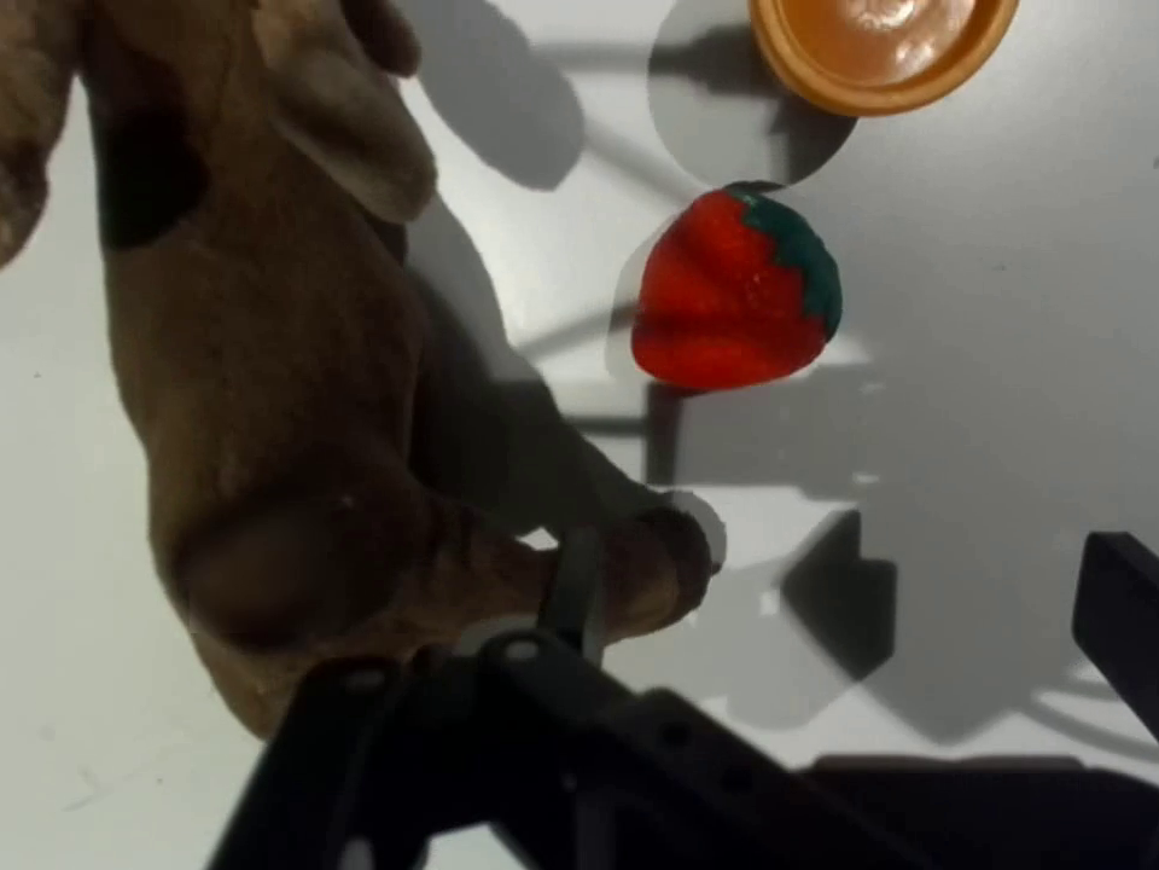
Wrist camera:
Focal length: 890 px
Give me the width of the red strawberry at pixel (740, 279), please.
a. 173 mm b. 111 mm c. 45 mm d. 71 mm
c.
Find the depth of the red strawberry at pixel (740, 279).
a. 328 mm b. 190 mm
b.
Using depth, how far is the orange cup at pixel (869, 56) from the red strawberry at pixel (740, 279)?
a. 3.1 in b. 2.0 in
b.
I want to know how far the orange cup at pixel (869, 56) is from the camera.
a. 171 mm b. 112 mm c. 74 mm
a.
